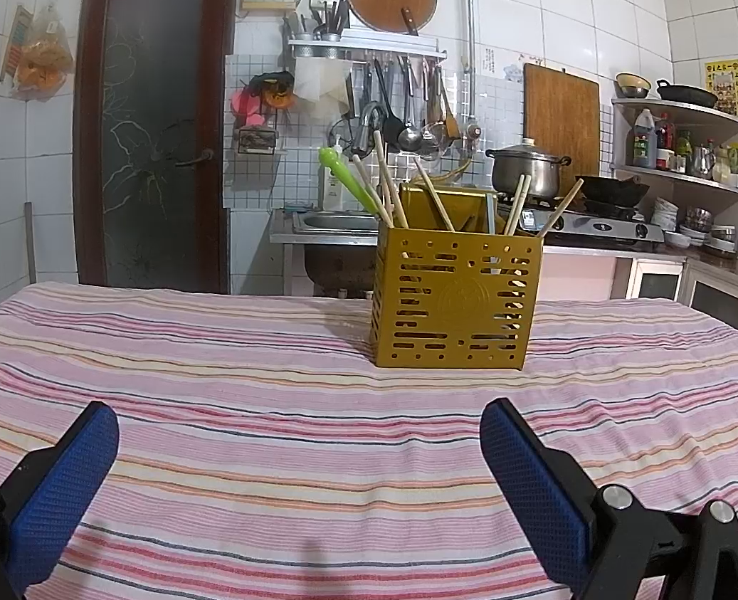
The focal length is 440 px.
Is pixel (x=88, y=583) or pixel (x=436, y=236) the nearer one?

pixel (x=88, y=583)

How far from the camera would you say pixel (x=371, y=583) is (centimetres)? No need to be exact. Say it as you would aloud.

eighteen centimetres

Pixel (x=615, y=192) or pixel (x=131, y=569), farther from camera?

pixel (x=615, y=192)

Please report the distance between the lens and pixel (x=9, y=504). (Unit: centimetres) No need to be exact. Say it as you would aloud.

five centimetres

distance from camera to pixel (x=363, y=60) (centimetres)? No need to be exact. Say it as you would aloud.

one hundred forty-five centimetres

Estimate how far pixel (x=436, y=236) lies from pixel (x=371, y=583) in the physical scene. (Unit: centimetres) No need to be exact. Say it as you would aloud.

twenty-eight centimetres

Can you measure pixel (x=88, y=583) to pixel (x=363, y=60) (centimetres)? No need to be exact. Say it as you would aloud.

one hundred sixty-six centimetres

